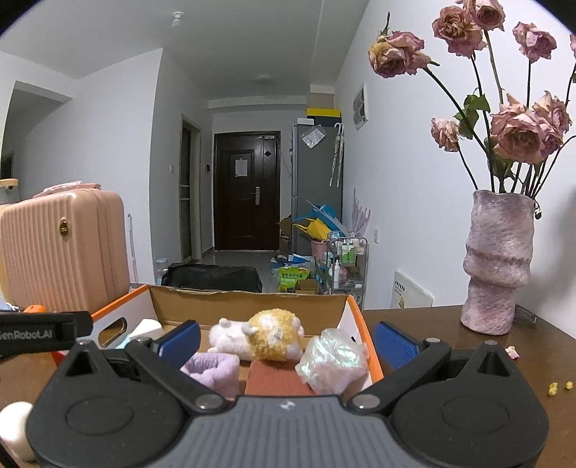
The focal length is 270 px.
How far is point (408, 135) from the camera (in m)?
1.13
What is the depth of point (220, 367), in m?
0.23
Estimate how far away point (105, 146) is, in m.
2.20
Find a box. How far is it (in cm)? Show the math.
Position in the image: (305, 286)
Opposite edges: (295, 286), (319, 286)
Size in the image = 319 - 295 = 24 px
Actual size ≈ 19.8 cm
Distance from the camera = focal length × actual size / size in the image = 270 × 19.8 / 24 = 222.8 cm
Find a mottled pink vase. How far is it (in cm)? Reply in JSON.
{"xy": [499, 244], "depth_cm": 31.9}
